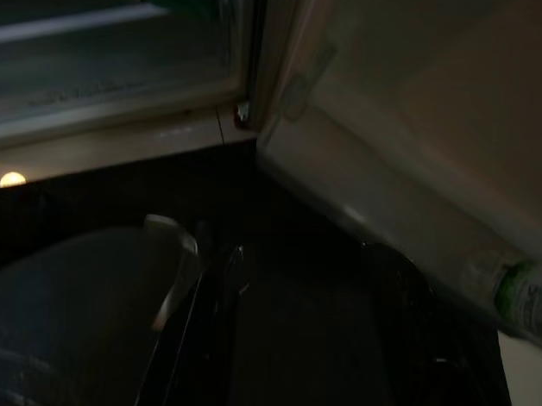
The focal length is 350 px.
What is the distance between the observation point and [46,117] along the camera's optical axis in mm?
604

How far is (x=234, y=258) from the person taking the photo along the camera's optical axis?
0.317ft

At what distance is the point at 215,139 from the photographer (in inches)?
27.25

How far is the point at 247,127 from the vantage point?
683 millimetres

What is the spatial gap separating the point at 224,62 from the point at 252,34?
0.387ft

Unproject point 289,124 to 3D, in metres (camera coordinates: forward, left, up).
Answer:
(0.351, -0.019, 0.079)

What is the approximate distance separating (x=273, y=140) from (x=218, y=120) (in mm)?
345

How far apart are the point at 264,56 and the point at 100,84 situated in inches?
13.35

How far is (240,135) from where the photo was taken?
697 mm

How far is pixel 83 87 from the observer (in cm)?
56.6

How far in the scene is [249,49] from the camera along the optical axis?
1.633ft

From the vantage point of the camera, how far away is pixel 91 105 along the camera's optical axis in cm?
60.3

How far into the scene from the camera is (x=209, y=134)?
0.690 metres

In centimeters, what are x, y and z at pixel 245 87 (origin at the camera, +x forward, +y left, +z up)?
(61.6, 4.5, 20.5)

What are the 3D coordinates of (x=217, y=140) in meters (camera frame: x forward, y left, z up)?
(0.693, 0.105, 0.123)

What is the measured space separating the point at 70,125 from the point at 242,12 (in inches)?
15.29
